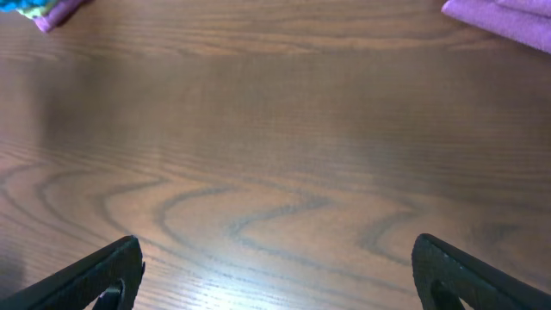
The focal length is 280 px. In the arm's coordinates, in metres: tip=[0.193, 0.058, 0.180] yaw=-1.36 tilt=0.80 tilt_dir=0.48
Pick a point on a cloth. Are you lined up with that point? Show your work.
Cloth: at (521, 26)
Spot straight below the gripper: (326, 253)
Offset right in the image ≈ 0.198 m
Offset up in the image ≈ 0.205 m
Image right, in the arm's axes = (cos(yaw), sin(yaw)) = (cos(-1.36), sin(-1.36)) = (0.209, -0.978)
Image up, in the arm's axes = (-sin(yaw), cos(yaw)) = (0.978, 0.209)
Move = offset right × image right + offset up × image up = 0.198 × (0.209, -0.978) + 0.205 × (0.978, 0.209) = (0.242, -0.151) m
Goal = tip + move = (0.193, 0.058) + (0.242, -0.151) = (0.435, -0.093) m
Distance to move = √(0.242² + (-0.151)²) = 0.285 m
Lined up (within 0.02 m)? 0.285 ≥ 0.02, so no
